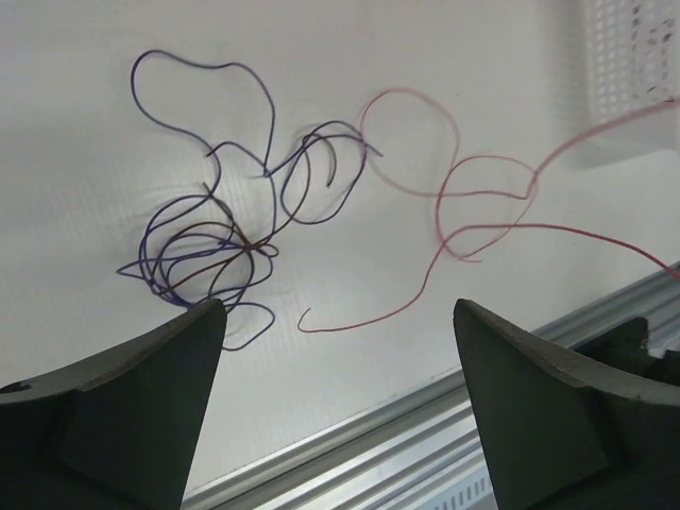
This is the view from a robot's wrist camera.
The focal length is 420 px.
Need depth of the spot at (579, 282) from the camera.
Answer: 48.5 cm
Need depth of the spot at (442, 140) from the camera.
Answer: 36.9 cm
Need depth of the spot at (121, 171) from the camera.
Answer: 26.1 cm
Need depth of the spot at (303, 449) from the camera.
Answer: 34.9 cm
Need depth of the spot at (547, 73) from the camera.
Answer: 41.5 cm
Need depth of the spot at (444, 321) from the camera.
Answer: 39.9 cm
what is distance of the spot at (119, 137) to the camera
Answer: 25.8 cm
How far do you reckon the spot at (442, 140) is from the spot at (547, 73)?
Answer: 15.0 cm
